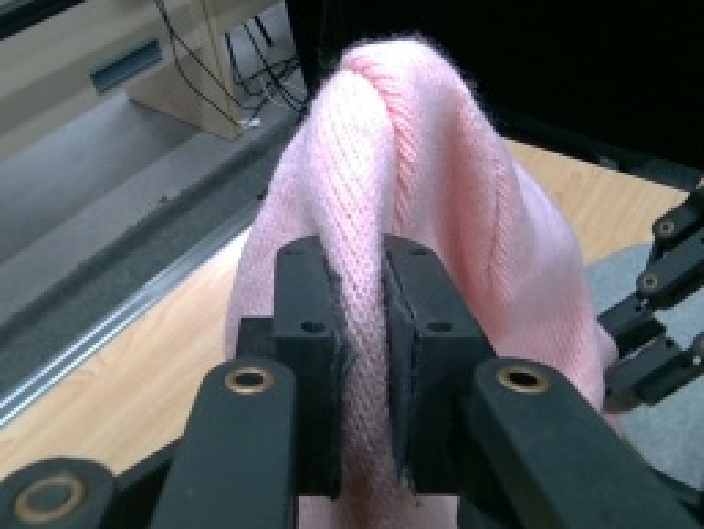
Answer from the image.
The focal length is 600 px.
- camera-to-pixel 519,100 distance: 1.48 metres
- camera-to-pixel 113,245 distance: 1.51 metres
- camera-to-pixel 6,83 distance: 1.22 metres
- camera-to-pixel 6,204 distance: 1.68 metres
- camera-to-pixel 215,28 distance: 1.61 metres
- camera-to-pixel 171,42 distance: 1.52 metres
